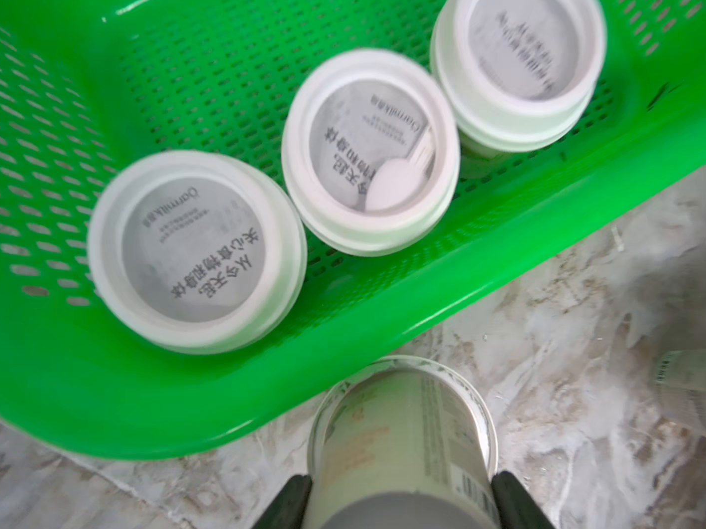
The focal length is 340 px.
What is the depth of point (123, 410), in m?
0.105
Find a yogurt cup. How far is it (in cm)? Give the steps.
Location: (196, 233)
Edges: (182, 352), (210, 154)
Size in the image = √((210 - 182)² + (352 - 154)²) = 200 px
True size ≈ 6.5 cm
Distance from the camera = focal length × true size / size in the image = 340 × 6.5 / 200 = 11.1 cm
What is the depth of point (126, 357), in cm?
11.9
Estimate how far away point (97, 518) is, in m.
0.179
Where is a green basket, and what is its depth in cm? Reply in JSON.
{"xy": [73, 81], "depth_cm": 17.7}
